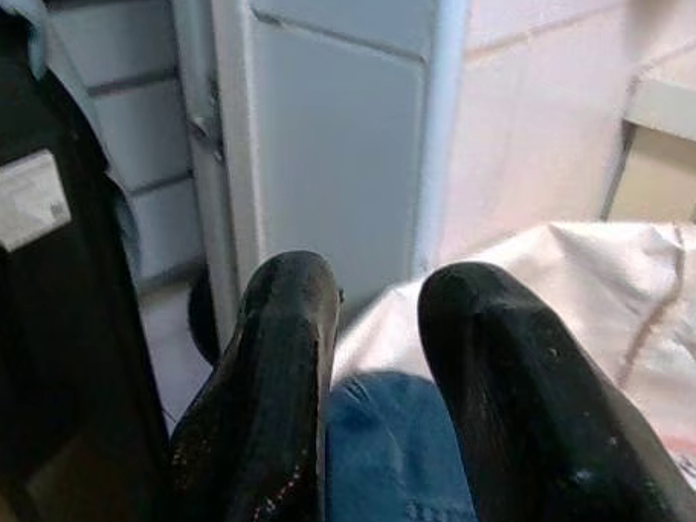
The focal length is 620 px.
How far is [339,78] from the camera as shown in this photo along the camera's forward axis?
30.5 centimetres

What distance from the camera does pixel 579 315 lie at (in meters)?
0.366

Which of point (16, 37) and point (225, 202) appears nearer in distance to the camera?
point (16, 37)

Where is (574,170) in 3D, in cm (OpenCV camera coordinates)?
(14.1, -5.7, 38.9)

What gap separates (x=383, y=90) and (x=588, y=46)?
126mm

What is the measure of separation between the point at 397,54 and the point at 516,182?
0.108m

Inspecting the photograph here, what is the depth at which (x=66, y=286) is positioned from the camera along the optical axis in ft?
1.363

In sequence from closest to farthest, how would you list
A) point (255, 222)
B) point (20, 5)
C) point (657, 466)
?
point (657, 466) < point (20, 5) < point (255, 222)

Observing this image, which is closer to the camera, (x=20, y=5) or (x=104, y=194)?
(x=20, y=5)

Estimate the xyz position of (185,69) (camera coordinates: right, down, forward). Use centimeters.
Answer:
(-10.1, -11.9, 37.5)

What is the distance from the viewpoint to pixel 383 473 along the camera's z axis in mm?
231

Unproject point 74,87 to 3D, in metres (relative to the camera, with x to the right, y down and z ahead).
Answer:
(-0.167, -0.105, 0.366)

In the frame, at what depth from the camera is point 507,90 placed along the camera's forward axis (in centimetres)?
29.3

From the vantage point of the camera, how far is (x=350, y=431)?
0.244 metres

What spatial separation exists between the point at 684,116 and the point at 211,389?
16.84 inches

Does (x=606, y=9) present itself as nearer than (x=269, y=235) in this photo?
Yes

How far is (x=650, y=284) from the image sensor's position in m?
0.346

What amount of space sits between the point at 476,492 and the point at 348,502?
0.150 meters

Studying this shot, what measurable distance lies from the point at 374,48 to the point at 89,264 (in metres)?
0.260

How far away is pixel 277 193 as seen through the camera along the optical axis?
0.382m

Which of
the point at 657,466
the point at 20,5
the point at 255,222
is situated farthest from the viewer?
the point at 255,222

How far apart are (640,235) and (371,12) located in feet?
0.613

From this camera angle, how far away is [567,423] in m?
0.062
